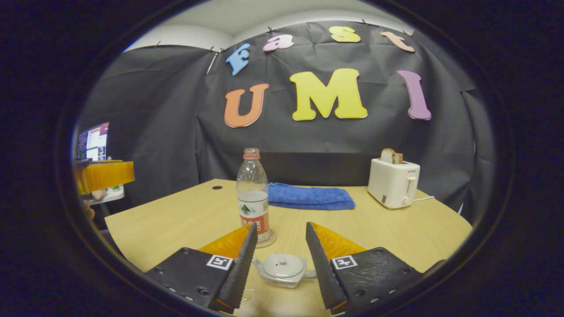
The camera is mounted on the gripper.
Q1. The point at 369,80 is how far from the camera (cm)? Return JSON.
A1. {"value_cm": 46.2}

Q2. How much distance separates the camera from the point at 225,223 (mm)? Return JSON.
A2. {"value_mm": 335}

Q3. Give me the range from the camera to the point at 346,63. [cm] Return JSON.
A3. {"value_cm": 49.7}

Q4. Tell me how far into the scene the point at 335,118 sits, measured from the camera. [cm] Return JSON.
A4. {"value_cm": 56.6}

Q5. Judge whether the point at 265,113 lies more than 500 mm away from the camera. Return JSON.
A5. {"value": true}

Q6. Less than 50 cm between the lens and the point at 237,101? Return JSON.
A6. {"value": false}

